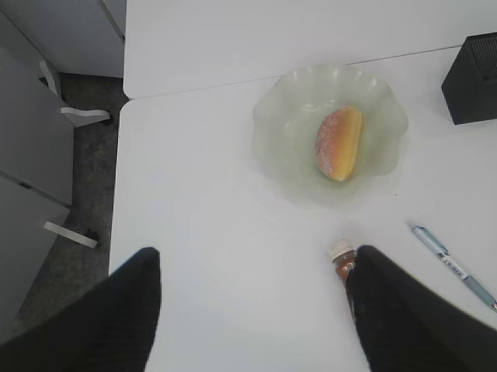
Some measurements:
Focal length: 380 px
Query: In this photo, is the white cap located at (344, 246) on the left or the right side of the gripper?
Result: Right.
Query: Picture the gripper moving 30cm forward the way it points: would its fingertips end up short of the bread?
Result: Yes.
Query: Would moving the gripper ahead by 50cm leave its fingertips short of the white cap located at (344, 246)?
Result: No.
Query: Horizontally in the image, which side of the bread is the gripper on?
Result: Left.
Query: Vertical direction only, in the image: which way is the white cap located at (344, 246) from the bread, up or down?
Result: Down.
